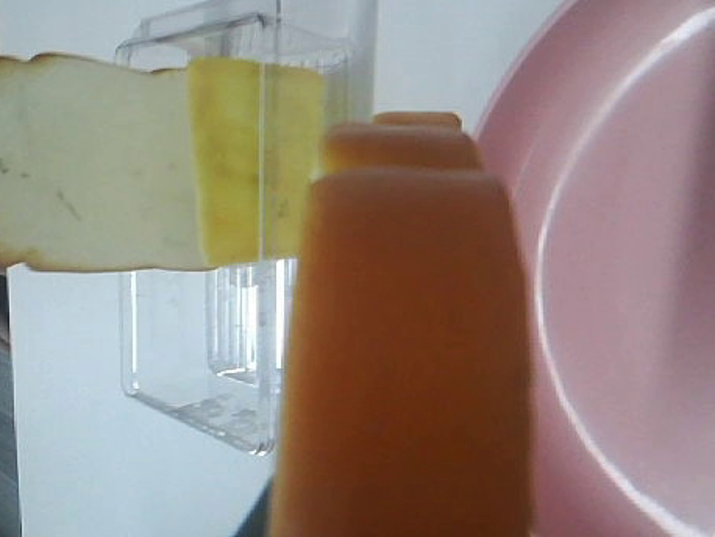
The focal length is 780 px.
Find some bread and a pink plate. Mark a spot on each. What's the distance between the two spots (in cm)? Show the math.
Bread: pixel (88, 166), depth ≈ 37.9 cm
Pink plate: pixel (667, 135), depth ≈ 23.4 cm
Gap across the image ≈ 22.2 cm
Depth gap = 37.9 − 23.4 = 14.5 cm
Straight-line distance = √(gap across the image² + depth gap²) = √(22.2² + 14.5²) = 26.5 cm
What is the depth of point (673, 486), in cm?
24.1
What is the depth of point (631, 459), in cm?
25.1
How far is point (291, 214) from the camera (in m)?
0.33
